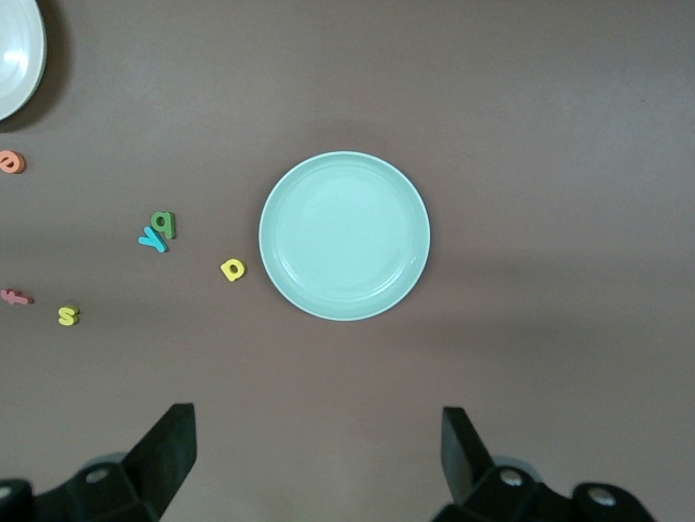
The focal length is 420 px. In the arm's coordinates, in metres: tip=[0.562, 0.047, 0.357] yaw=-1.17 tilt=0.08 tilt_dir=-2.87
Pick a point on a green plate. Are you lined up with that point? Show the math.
Green plate: at (344, 235)
Where the gripper would land: (341, 254)
Gap right in the picture ≈ 0.004 m
Gap up in the picture ≈ 0.023 m
Picture right, in the arm's axes = (cos(yaw), sin(yaw)) = (cos(-1.17), sin(-1.17)) = (0.390, -0.921)
Picture up, in the arm's axes = (-sin(yaw), cos(yaw)) = (0.921, 0.390)
Move = gap right × picture right + gap up × picture up = 0.004 × (0.390, -0.921) + 0.023 × (0.921, 0.390) = (0.023, 0.005) m
Goal = tip + move = (0.562, 0.047) + (0.023, 0.005) = (0.585, 0.052) m
Length of the move = √(0.023² + 0.005²) = 0.024 m
Lined up (within 0.02 m)? 0.024 ≥ 0.02, so no
